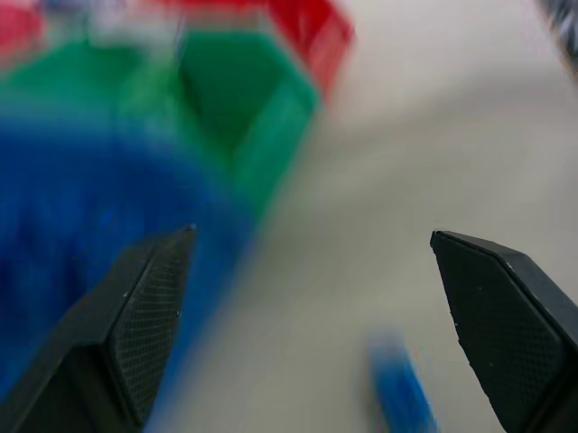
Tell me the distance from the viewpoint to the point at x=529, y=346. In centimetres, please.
6.3 centimetres
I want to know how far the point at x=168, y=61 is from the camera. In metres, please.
0.252 metres
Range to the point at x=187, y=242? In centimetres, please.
9.3 centimetres
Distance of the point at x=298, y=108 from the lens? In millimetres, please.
237 millimetres
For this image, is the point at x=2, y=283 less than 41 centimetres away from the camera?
Yes
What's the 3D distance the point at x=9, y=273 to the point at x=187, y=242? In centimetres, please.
14.7 centimetres
